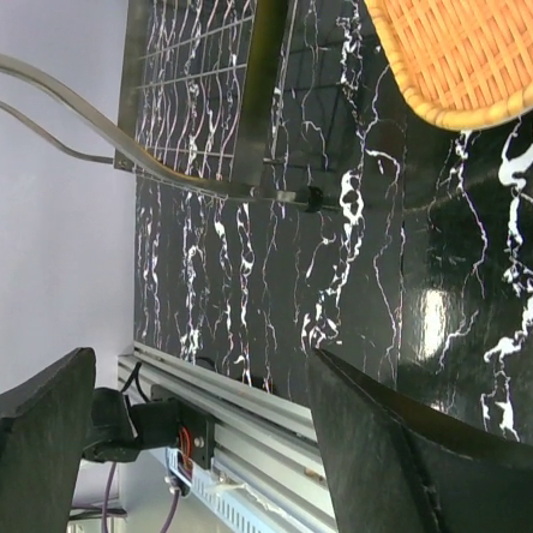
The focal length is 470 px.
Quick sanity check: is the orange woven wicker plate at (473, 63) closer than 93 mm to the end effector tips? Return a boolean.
false
